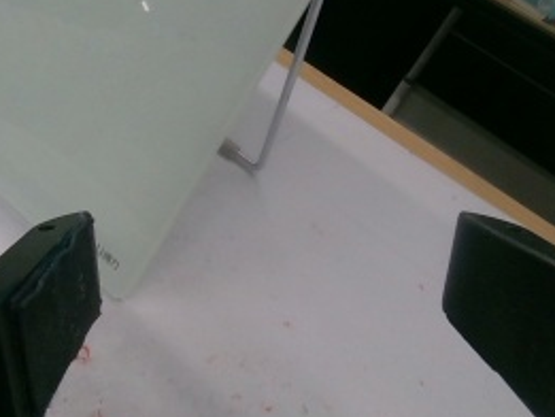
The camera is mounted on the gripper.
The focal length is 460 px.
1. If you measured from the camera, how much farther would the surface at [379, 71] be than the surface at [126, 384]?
About 142.3 cm further away.
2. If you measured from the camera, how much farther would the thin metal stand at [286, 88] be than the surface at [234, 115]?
About 8.2 cm further away.
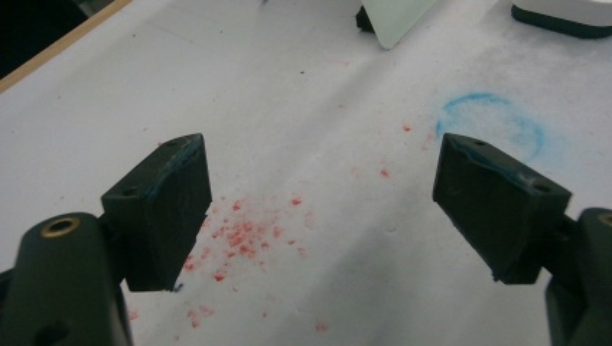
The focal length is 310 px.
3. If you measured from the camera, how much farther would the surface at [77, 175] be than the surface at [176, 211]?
About 12.7 cm further away.
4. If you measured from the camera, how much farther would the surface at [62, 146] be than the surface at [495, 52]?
About 5.9 cm further away.
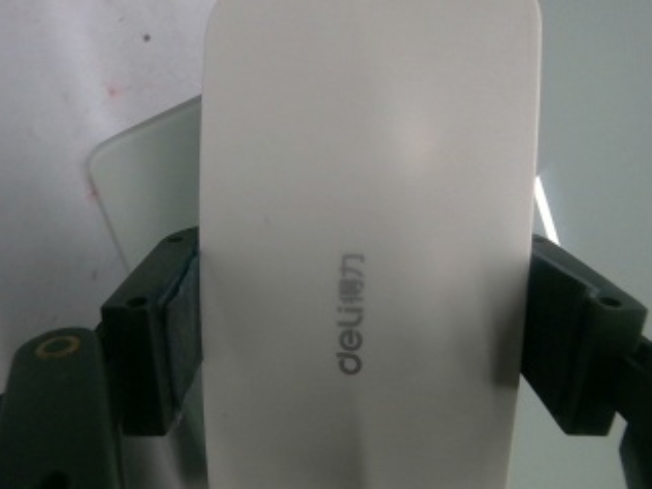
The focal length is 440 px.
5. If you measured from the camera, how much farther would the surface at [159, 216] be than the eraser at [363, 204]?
About 3.4 cm further away.
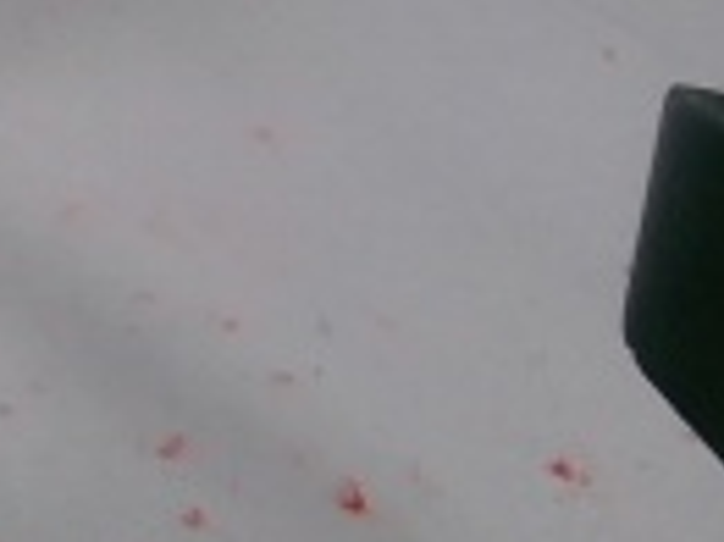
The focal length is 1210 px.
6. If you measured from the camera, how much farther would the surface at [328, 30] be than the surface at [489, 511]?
About 5.9 cm further away.
